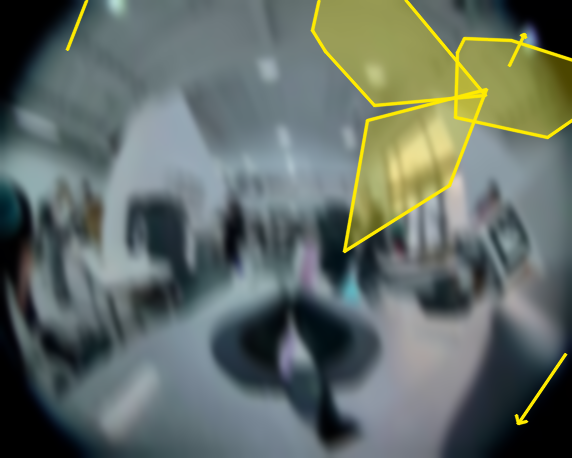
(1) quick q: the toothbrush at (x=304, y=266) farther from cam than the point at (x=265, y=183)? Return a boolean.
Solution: False
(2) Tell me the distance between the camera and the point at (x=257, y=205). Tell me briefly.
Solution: Approximately 6.51 m.
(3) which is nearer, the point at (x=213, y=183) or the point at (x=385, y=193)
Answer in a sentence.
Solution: It looks like the point at (x=213, y=183) is nearer.
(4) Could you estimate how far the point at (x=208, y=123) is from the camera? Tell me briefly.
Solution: Roughly 4.87 m from the viewpoint.
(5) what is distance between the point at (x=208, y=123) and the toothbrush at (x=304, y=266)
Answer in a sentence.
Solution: My estimate is 7.67 m.
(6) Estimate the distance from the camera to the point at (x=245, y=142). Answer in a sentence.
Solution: The point at (x=245, y=142) sits about 5.87 m away.
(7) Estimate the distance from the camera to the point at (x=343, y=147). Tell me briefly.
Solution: 5.76 m.
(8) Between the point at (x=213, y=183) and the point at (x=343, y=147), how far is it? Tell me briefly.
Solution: Roughly 5.94 m.
